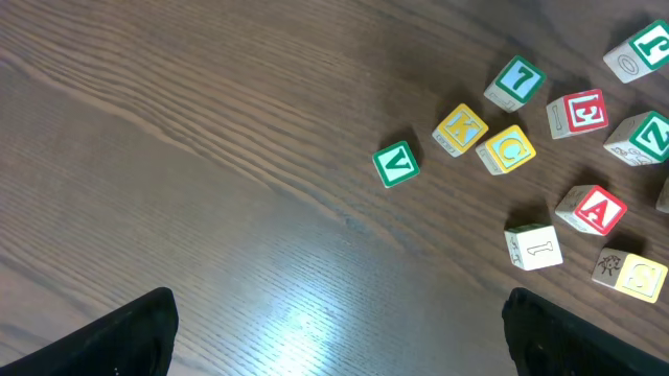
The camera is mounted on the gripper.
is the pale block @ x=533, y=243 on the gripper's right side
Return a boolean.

true

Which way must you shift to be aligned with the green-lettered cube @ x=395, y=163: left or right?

right

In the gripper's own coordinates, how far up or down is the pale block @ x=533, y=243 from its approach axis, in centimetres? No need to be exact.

down: 8 cm

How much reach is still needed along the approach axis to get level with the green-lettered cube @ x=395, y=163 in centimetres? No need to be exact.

19 cm

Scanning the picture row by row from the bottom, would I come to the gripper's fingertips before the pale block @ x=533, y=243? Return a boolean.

true

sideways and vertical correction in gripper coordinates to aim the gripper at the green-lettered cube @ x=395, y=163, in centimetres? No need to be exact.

right: 5 cm, down: 3 cm

